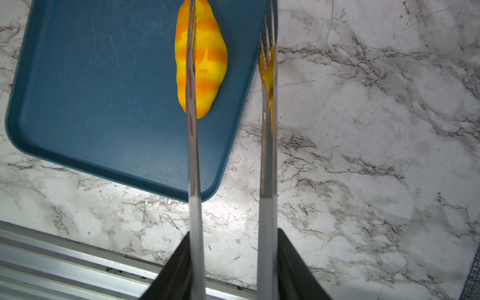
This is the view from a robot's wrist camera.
For alignment with the long roll at 207,65, is a rightward move of the end effector required? (yes/no) No.
Determine the axial distance between the fingertips and the long roll at 207,65. The forward distance from the fingertips along the gripper's pointing direction to the long roll at 207,65 is 143mm.
